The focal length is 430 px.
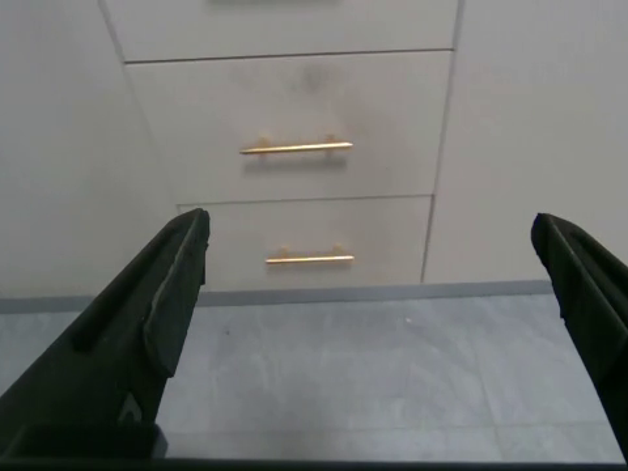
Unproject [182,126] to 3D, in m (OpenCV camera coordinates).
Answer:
(-0.178, -0.149, 0.604)

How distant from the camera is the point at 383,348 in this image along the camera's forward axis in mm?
827

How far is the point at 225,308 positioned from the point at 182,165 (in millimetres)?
370

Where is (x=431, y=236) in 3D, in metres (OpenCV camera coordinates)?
(0.207, 0.001, 0.750)

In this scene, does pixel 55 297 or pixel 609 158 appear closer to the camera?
pixel 609 158

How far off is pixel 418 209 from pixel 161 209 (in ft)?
1.36

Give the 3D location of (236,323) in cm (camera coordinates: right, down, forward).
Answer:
(-15.5, 17.9, 88.9)

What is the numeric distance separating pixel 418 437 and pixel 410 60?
581 mm

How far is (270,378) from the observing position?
0.80 metres

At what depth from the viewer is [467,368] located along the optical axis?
78.8 centimetres

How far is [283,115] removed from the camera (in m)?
0.59

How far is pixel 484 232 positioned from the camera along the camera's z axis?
2.432 feet

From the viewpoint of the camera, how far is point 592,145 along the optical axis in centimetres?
61.7

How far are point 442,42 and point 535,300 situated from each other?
60.4 cm

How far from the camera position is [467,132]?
1.983 feet

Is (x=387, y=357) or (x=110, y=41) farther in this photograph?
(x=387, y=357)

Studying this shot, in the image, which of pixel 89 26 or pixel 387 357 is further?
pixel 387 357

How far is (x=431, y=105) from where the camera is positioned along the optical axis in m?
0.58

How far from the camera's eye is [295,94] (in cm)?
57.0

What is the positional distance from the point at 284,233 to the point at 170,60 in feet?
1.04

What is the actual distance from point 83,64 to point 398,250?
1.784 ft
